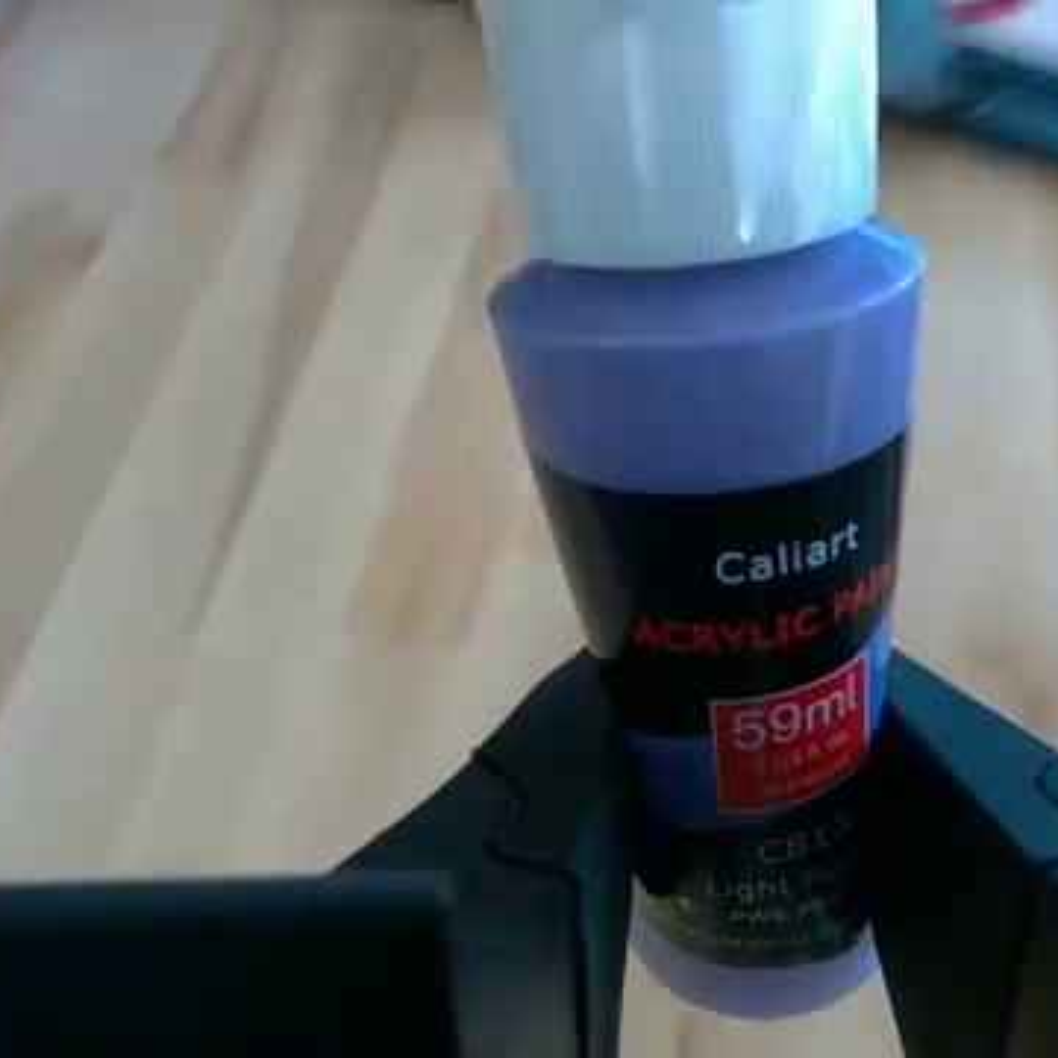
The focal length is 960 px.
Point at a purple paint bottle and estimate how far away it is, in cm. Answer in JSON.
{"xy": [706, 321], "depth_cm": 6.1}
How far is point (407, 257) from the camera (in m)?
0.393
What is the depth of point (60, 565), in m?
0.308
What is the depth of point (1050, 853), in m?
0.062
